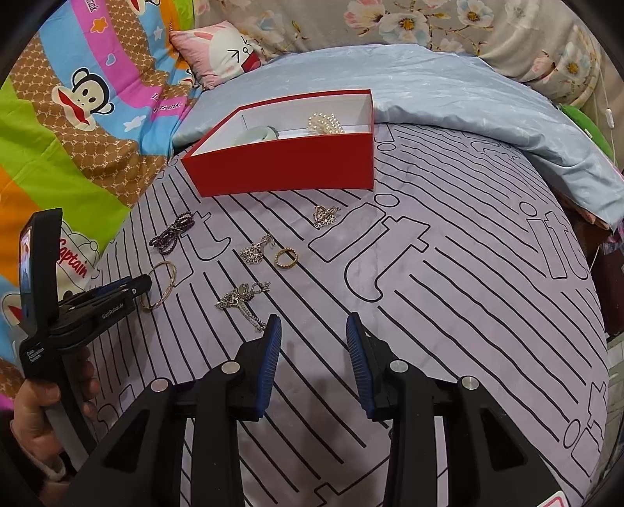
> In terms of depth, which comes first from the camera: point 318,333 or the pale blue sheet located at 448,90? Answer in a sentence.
Comparing how far point 318,333 and the pale blue sheet located at 448,90 are from the camera, the nearer is point 318,333.
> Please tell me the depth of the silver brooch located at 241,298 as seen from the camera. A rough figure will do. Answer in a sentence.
The silver brooch located at 241,298 has a depth from the camera of 20 cm.
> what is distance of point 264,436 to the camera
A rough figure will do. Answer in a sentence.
Along the camera's viewing axis, point 264,436 is 13 cm out.
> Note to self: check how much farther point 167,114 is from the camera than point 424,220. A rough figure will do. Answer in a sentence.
Seen from the camera, point 167,114 lies further off than point 424,220 by about 25 cm.
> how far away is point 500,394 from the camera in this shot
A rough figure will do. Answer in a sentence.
Point 500,394 sits 11 cm from the camera.
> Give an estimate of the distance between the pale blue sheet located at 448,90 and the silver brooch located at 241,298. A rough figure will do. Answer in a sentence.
In the real scene, the pale blue sheet located at 448,90 and the silver brooch located at 241,298 are separated by 56 cm, point to point.
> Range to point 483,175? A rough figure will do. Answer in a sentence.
Seen from the camera, point 483,175 lies at a depth of 23 cm.
